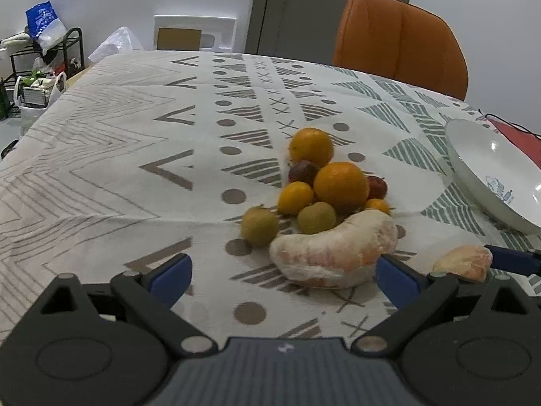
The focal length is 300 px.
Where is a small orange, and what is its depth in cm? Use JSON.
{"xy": [340, 185], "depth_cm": 21.1}
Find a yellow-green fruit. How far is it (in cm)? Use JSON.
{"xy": [318, 218], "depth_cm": 19.9}
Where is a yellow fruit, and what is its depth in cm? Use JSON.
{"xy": [311, 145], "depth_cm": 24.2}
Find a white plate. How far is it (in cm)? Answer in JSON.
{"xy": [503, 179], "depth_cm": 33.5}
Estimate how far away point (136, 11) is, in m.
1.285
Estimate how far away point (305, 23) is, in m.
1.501
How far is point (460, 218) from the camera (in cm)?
25.8
